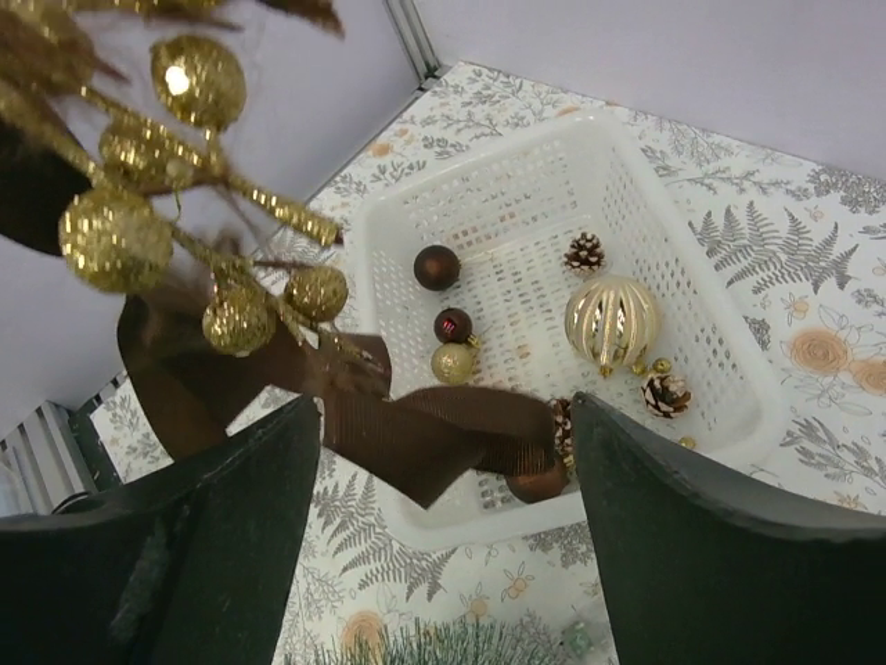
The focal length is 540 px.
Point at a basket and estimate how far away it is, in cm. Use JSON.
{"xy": [508, 204], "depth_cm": 55.5}
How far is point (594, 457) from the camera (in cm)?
12.7
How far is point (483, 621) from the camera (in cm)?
40.8
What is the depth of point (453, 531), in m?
0.343
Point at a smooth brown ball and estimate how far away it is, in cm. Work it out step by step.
Location: (438, 266)
Endpoints: (414, 268), (460, 268)
Size in the image = 460 - 414 = 46 px
Real size: about 4.6 cm
Distance from the camera = focal length * real size / size in the image = 540 * 4.6 / 46 = 54.0 cm
